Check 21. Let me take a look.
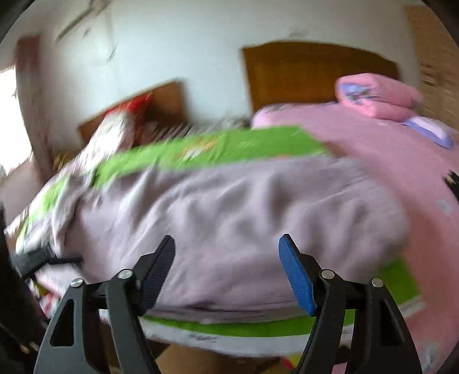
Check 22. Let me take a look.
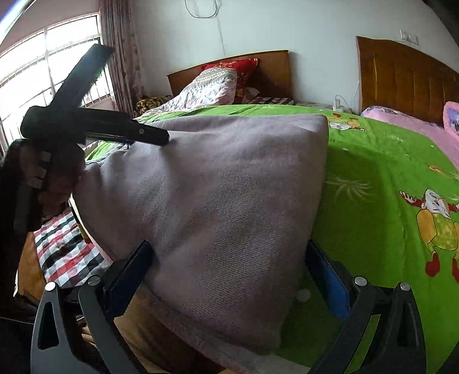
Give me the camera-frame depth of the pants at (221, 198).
4.4 in
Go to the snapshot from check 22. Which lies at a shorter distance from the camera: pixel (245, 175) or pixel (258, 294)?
Pixel (258, 294)
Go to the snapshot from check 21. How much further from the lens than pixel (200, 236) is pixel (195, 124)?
56.9 in
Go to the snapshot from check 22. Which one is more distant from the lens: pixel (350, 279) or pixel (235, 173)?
Pixel (235, 173)
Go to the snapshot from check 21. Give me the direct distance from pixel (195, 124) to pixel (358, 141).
55.8 in
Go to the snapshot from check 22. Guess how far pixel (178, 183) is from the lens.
5.1 in
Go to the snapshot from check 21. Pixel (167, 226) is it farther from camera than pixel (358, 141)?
No
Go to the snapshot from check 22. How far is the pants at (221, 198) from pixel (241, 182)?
0.7 in
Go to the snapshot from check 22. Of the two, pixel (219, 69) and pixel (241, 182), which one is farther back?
Pixel (219, 69)
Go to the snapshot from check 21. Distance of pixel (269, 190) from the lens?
9.2 in
